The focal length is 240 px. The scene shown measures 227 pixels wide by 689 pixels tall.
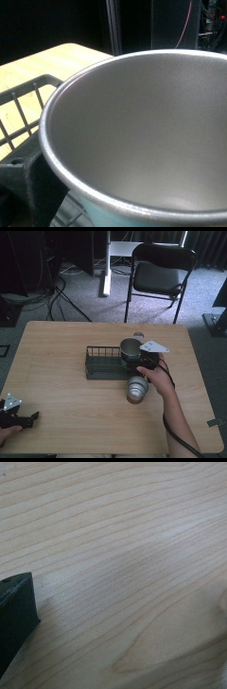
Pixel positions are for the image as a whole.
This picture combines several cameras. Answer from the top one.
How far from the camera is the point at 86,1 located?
1.401 metres

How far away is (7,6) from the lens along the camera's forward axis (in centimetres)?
116.6

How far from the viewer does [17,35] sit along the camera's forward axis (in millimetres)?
1247

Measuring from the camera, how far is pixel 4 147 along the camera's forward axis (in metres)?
0.310

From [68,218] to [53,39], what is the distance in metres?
1.310

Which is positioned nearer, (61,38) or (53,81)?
(53,81)

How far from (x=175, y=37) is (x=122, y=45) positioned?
0.387m

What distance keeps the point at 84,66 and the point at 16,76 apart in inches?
4.94

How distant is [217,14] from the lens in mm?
1721

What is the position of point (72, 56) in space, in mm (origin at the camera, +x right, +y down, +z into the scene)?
(-88, -126, 539)

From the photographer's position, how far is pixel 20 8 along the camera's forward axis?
47.37 inches

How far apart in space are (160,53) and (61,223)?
15.5 cm

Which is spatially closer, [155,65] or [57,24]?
[155,65]

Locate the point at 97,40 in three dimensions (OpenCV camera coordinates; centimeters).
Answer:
(-9.9, -46.7, 155.7)

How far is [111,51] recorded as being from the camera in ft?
5.136

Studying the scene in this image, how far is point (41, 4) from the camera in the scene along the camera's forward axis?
4.132 feet

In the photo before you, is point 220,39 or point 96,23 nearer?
point 96,23
